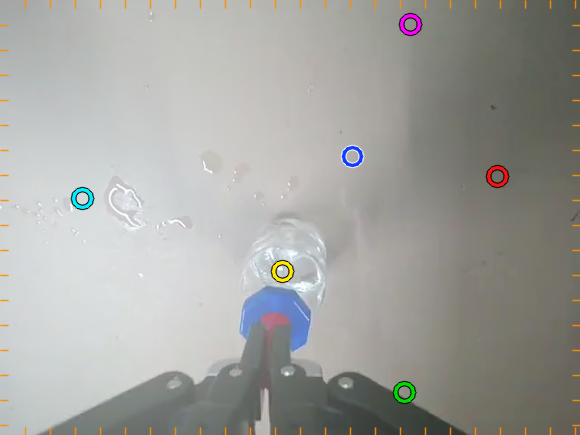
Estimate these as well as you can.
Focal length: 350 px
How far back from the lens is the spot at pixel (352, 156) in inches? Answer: 9.9
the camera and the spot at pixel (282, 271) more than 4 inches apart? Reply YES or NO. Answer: YES
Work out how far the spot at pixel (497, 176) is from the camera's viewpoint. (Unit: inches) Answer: 9.8
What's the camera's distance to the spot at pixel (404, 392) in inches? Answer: 11.9
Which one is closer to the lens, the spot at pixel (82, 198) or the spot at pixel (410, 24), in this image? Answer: spot at pixel (410, 24)
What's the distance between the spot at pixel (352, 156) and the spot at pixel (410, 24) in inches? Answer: 3.6
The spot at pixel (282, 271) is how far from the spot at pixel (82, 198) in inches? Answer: 7.2
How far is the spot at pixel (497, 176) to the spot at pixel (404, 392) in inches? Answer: 7.7
